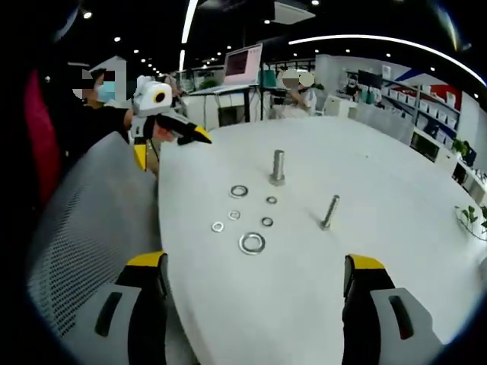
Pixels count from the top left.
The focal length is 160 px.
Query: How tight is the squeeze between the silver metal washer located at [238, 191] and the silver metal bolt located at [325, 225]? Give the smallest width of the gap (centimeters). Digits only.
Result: 14
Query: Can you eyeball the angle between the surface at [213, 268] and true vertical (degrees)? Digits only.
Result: 90
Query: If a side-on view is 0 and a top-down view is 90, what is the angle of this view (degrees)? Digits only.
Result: 39
